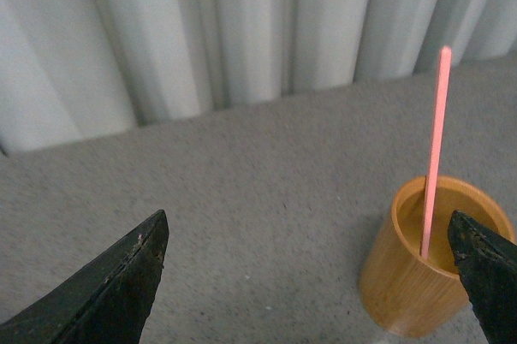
The distance from the fingertips to the pinkish-red chopstick is 7.0 in.
